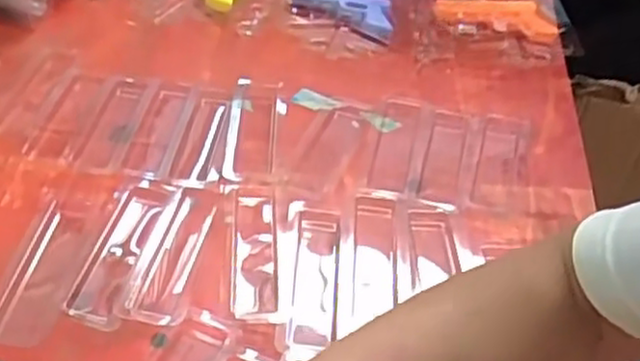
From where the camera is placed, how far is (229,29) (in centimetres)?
72.7

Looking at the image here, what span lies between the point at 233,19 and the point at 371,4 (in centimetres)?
14.7

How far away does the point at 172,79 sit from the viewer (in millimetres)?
653

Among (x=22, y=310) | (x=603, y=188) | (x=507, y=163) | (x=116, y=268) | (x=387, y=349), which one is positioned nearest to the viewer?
(x=387, y=349)

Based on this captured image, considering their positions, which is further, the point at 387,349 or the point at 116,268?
the point at 116,268

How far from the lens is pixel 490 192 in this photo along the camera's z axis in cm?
58.6

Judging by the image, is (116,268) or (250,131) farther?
(250,131)

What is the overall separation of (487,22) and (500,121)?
0.511ft

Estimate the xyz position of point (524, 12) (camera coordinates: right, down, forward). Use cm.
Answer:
(21.0, -17.2, 78.0)

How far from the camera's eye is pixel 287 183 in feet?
1.886

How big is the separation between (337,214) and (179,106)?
7.25 inches

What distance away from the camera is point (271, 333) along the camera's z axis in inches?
17.87

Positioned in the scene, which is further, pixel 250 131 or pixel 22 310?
pixel 250 131

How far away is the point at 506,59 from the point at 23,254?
0.488 m

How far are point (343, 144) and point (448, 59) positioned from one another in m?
0.165

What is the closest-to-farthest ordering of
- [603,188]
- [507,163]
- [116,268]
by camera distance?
1. [116,268]
2. [507,163]
3. [603,188]

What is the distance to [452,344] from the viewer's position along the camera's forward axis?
0.360 m

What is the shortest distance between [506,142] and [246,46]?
260 millimetres

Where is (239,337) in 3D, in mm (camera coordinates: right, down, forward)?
(-51, 99, 449)

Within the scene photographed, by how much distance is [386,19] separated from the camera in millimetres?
764

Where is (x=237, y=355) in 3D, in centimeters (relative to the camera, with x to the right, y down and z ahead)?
(-5.1, 10.8, 43.8)

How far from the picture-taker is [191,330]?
0.448 meters

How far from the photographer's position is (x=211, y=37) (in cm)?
71.4
